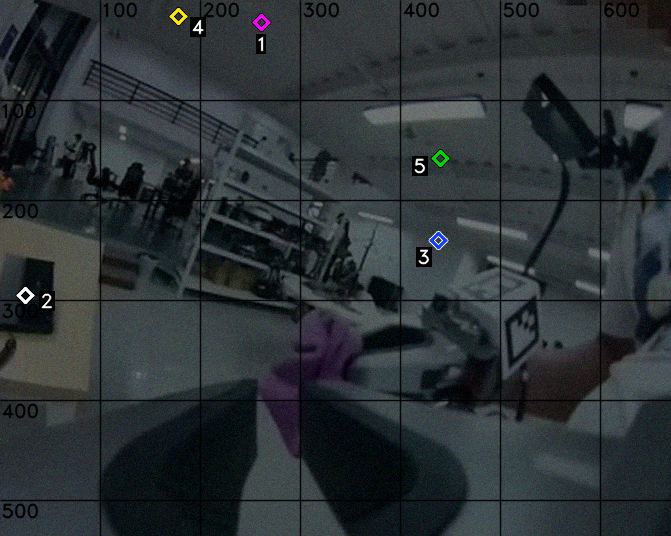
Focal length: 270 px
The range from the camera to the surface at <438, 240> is 5.82 metres.
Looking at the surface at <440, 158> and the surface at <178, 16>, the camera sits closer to the surface at <178, 16>.
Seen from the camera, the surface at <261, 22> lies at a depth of 1.83 metres.
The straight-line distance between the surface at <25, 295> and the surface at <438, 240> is 6.21 metres.
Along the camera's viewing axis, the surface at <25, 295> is 0.31 metres out.
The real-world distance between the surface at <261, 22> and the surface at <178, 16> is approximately 0.96 metres.
